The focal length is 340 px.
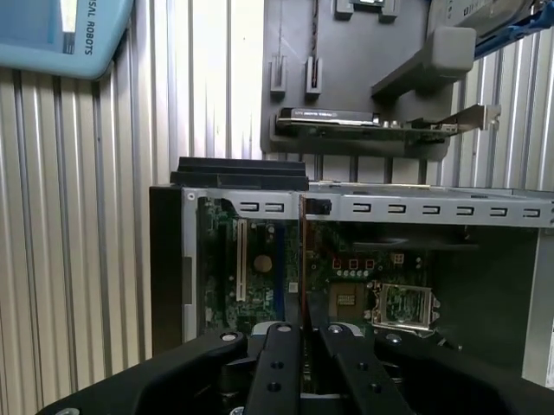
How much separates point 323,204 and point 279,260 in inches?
6.84

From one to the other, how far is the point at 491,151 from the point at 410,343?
0.36m

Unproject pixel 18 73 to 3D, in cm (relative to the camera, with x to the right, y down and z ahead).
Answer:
(-27.1, -14.4, 35.4)

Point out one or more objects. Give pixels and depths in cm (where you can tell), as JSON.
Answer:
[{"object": "ram", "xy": [302, 260]}, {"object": "card", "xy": [346, 121], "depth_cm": 29.4}]

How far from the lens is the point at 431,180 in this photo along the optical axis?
0.39 m

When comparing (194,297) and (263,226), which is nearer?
(194,297)

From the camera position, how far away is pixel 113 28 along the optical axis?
0.32 meters

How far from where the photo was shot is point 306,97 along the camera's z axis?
36.0 cm

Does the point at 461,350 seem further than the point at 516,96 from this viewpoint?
No

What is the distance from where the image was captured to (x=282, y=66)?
13.43 inches

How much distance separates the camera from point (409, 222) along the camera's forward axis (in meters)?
0.23

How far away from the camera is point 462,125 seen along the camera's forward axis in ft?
0.94

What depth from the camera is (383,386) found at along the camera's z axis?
0.08 metres

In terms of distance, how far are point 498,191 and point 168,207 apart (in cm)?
36.0

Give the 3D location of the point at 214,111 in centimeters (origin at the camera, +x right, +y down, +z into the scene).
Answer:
(-6.8, -10.7, 36.7)

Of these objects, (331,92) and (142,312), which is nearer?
(331,92)

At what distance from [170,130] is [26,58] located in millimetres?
143

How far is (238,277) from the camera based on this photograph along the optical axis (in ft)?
1.18
